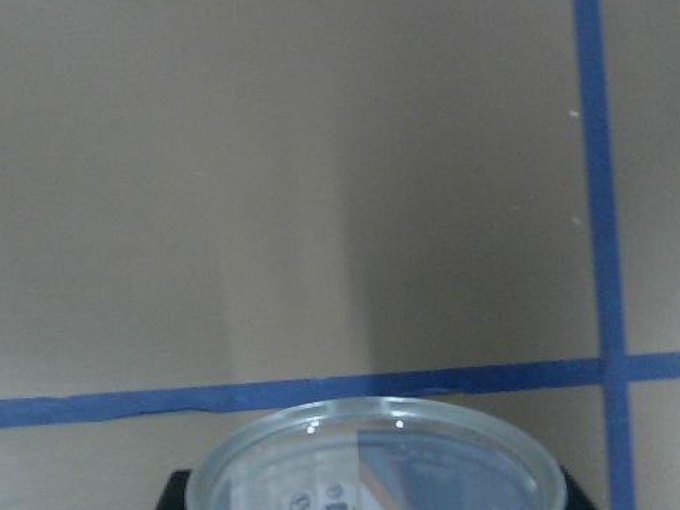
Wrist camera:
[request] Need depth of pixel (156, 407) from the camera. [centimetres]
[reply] 22.3
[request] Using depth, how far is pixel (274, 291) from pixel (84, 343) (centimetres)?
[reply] 6.7
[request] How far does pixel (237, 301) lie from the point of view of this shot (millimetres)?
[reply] 225
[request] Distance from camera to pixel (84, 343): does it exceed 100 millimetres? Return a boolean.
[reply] true
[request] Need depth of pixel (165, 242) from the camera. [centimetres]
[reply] 22.2
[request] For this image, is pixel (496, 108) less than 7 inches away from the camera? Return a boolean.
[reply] false
